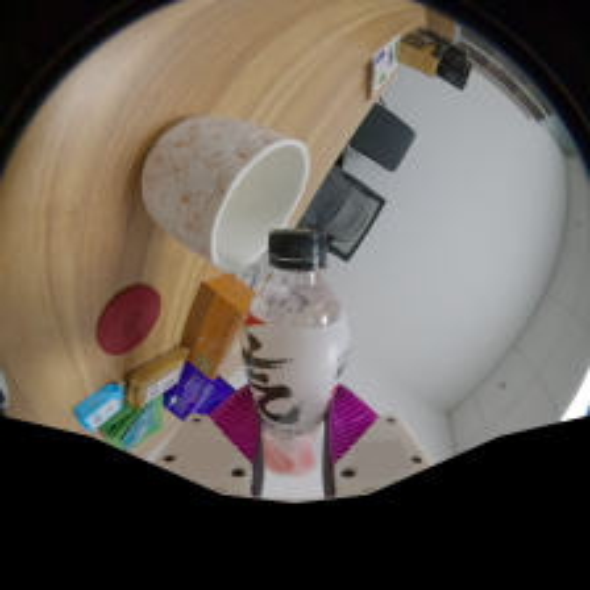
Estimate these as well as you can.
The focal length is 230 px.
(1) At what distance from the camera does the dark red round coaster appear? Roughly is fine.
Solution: 19 cm
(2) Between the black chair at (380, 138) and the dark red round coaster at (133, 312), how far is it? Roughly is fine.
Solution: 142 cm
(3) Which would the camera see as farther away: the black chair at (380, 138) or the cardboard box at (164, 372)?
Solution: the black chair
